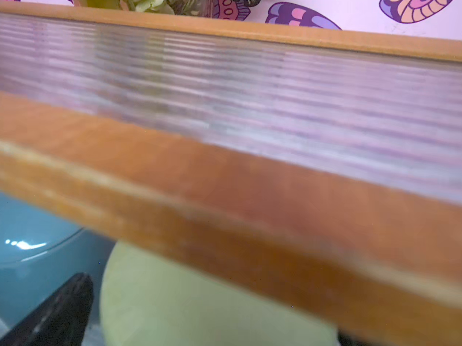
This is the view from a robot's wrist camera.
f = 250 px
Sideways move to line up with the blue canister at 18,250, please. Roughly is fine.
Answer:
3 in left
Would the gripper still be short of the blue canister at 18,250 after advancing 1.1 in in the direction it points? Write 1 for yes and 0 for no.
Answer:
0
